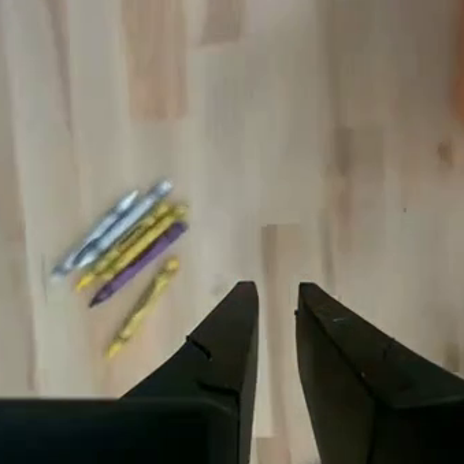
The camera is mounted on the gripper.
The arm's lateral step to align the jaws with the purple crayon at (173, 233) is 6.0 cm to the left.
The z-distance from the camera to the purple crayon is 31.6 cm.
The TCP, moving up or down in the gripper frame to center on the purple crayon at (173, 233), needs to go 5.5 cm down.
